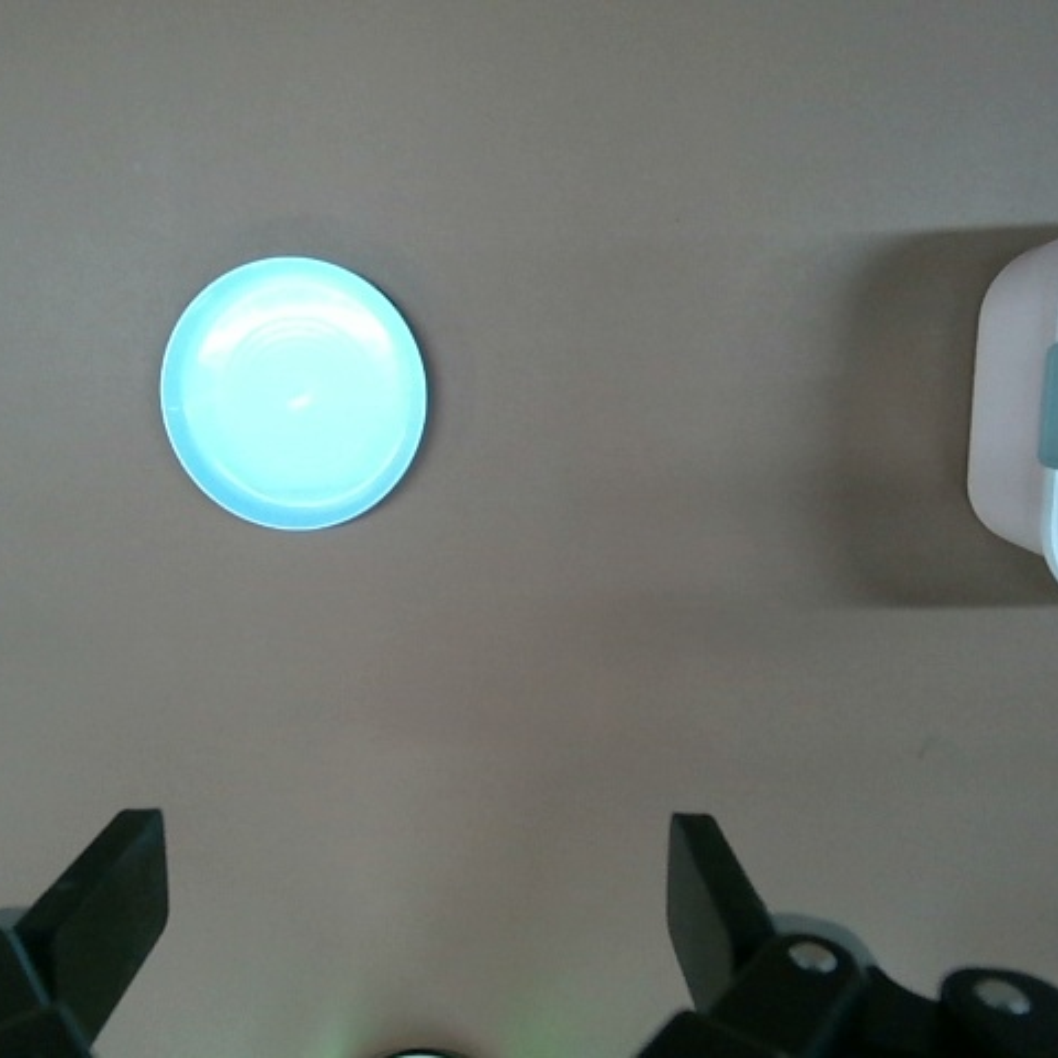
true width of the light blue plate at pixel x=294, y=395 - 18 cm.
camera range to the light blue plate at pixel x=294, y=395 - 60 cm.
